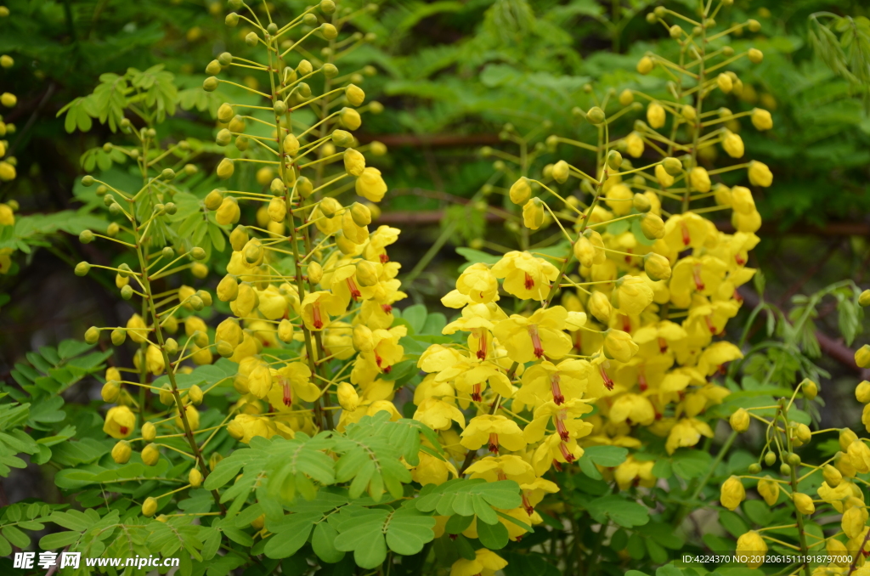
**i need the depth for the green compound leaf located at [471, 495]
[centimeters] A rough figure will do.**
It's about 40 cm away.

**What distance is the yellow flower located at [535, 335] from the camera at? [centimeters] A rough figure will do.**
Approximately 39 cm.

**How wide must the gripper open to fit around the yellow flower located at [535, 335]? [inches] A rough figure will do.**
Approximately 1 in.

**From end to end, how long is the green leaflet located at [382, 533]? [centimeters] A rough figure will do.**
Looks like 4 cm.

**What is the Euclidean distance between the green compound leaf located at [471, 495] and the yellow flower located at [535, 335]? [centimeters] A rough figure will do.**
About 7 cm apart.

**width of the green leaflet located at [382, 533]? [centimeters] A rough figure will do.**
My estimate is 2 cm.

